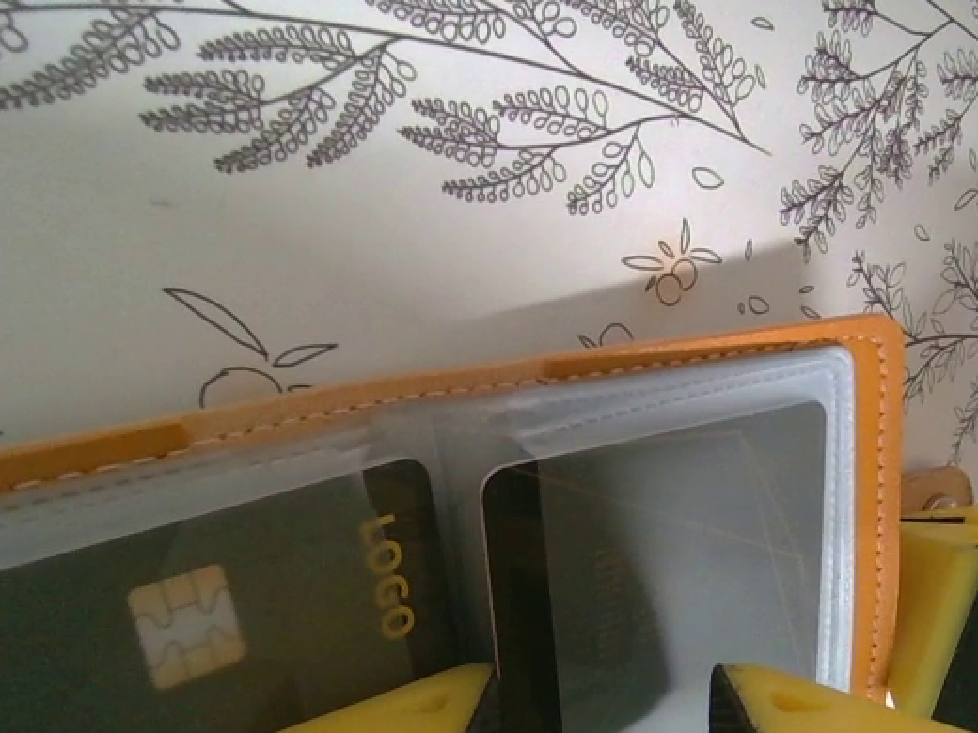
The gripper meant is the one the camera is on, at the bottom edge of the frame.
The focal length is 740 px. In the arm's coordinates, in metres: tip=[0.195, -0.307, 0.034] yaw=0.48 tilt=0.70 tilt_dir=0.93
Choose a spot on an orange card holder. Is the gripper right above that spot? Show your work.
Orange card holder: at (879, 487)
Spot straight below the gripper: (599, 688)
Offset right in the picture ≈ 0.052 m
Offset up in the picture ≈ 0.020 m
Picture right, in the arm's axes = (cos(yaw), sin(yaw)) = (cos(0.48), sin(0.48)) = (0.887, 0.462)
Picture up, in the arm's axes = (-sin(yaw), cos(yaw)) = (-0.462, 0.887)
Move = offset right × picture right + offset up × picture up = 0.052 × (0.887, 0.462) + 0.020 × (-0.462, 0.887) = (0.037, 0.042) m
New position = tip + move = (0.195, -0.307) + (0.037, 0.042) = (0.232, -0.265) m
Length of the move = √(0.037² + 0.042²) = 0.056 m
Lined up (within 0.02 m)? 0.056 ≥ 0.02, so no
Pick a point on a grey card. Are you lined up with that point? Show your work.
Grey card: at (649, 544)
Spot straight below the gripper: (599, 688)
Offset right in the picture ≈ 0.007 m
Offset up in the picture ≈ 0.019 m
Picture right, in the arm's axes = (cos(yaw), sin(yaw)) = (cos(0.48), sin(0.48)) = (0.887, 0.462)
Picture up, in the arm's axes = (-sin(yaw), cos(yaw)) = (-0.462, 0.887)
Move = offset right × picture right + offset up × picture up = 0.007 × (0.887, 0.462) + 0.019 × (-0.462, 0.887) = (-0.003, 0.020) m
New position = tip + move = (0.195, -0.307) + (-0.003, 0.020) = (0.192, -0.287) m
Length of the move = √((-0.003)² + 0.020²) = 0.02022 m
Lined up (within 0.02 m)? 0.02022 ≥ 0.02, so no
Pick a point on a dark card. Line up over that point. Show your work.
Dark card: at (294, 544)
Spot straight below the gripper: (599, 688)
Offset right in the picture ≈ -0.035 m
Offset up in the picture ≈ 0.026 m
Picture right, in the arm's axes = (cos(yaw), sin(yaw)) = (cos(0.48), sin(0.48)) = (0.887, 0.462)
Picture up, in the arm's axes = (-sin(yaw), cos(yaw)) = (-0.462, 0.887)
Move = offset right × picture right + offset up × picture up = -0.035 × (0.887, 0.462) + 0.026 × (-0.462, 0.887) = (-0.043, 0.007) m
New position = tip + move = (0.195, -0.307) + (-0.043, 0.007) = (0.152, -0.300) m
Length of the move = √((-0.043)² + 0.007²) = 0.044 m
Lined up to begin with (within 0.02 m)? 0.044 ≥ 0.02, so no
